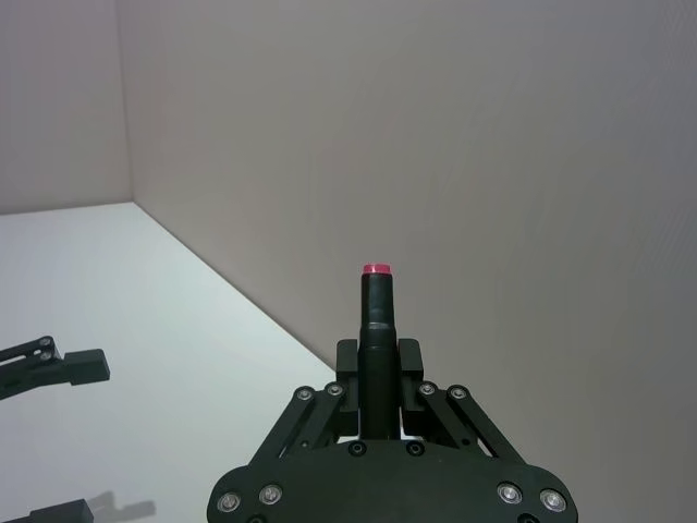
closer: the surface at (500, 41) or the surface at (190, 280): surface at (500, 41)
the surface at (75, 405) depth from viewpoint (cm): 36
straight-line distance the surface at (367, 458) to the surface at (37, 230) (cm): 75
